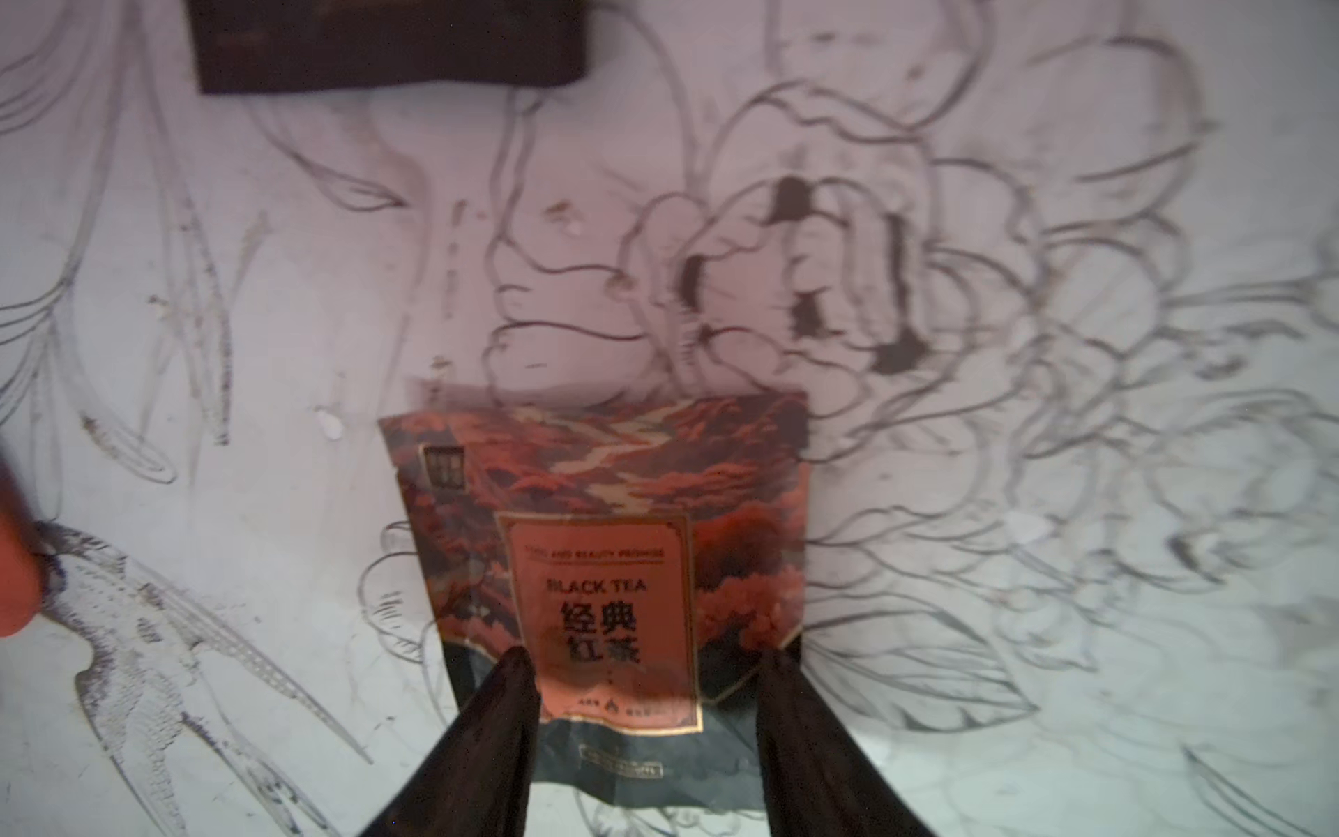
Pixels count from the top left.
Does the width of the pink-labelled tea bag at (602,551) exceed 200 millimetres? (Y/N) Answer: N
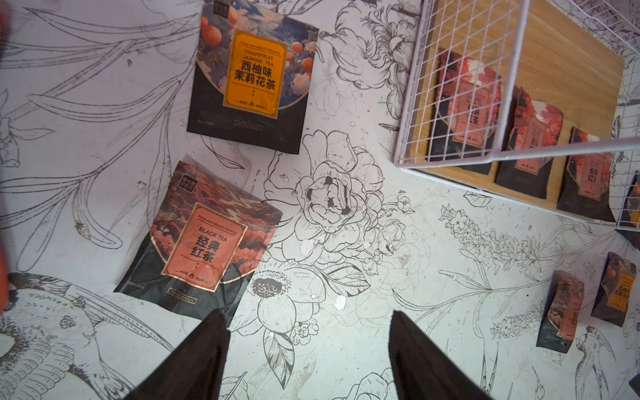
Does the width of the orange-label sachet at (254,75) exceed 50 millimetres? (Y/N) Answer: N
